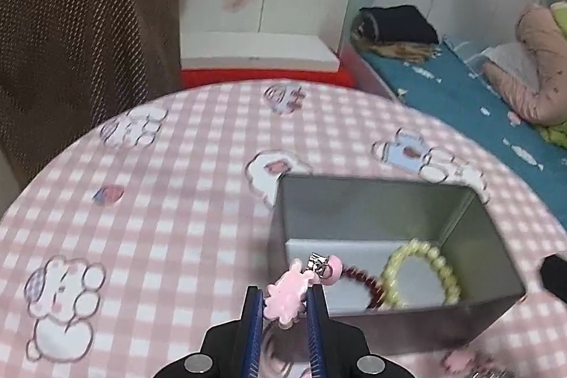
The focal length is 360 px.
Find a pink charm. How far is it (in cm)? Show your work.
Pixel: (286, 295)
Edge pixels: (272, 320), (301, 266)
Span in pixels = √((301 − 272)² + (320 − 266)²) = 61 px
Actual span ≈ 2.4 cm
Depth = focal length × actual span ÷ span in pixels = 360 × 2.4 ÷ 61 = 14.2 cm
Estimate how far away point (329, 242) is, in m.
0.272
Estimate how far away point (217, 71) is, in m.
1.229
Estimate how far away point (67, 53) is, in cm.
62.7
